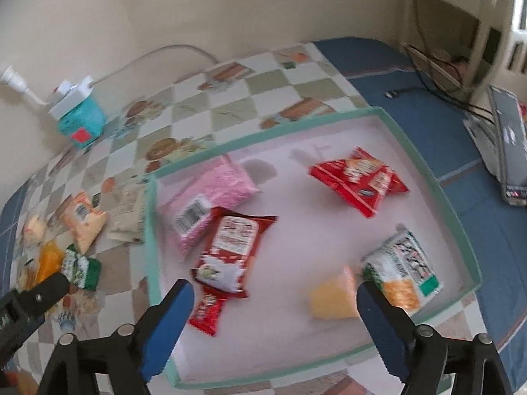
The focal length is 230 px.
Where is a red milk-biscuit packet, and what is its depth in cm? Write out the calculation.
Pixel: (230, 250)
Edges: (217, 293), (244, 214)
Span in pixels = √((244 - 217)² + (293 - 214)²) = 83 px
Physical span ≈ 7.4 cm
Depth = focal length × physical span / span in pixels = 230 × 7.4 / 83 = 20.5 cm
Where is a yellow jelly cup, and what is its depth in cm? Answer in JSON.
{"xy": [331, 297], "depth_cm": 16.4}
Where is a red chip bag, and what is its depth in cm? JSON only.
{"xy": [360, 181], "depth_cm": 19.3}
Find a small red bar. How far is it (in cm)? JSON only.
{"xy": [208, 310], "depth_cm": 18.7}
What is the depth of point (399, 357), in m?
0.059
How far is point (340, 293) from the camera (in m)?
0.159
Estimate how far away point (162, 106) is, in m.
0.361
